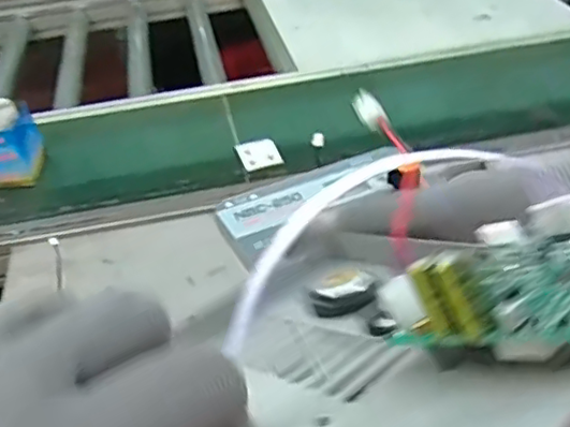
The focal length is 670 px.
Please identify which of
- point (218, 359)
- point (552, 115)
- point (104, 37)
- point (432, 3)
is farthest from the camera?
point (104, 37)

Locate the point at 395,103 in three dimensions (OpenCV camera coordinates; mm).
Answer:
(203, -202, 1235)

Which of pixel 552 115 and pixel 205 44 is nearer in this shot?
pixel 552 115

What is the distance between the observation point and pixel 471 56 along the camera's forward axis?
1180 mm

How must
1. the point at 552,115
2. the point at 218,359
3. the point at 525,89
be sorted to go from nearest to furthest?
the point at 218,359 → the point at 552,115 → the point at 525,89

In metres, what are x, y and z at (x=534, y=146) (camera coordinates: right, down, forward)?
(0.382, -0.103, 1.039)

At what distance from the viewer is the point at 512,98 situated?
3.916 ft

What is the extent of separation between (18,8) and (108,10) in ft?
0.769

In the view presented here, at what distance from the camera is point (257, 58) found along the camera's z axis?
5.772ft

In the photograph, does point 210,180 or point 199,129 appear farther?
point 199,129

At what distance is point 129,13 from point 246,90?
2.108 ft

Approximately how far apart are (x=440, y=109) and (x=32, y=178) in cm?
72.6

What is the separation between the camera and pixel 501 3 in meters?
1.415

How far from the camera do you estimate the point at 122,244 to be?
0.914 m

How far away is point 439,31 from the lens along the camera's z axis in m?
1.359

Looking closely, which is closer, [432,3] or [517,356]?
[517,356]

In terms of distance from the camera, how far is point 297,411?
21.0cm

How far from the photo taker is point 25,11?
1.704 metres

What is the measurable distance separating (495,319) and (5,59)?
1.588 meters

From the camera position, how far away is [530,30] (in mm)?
1311

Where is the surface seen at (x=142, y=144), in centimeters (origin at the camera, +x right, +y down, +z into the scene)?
(-23.4, -11.4, 108.7)

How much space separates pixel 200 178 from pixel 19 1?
3.291 feet

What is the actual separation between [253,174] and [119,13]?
891 mm
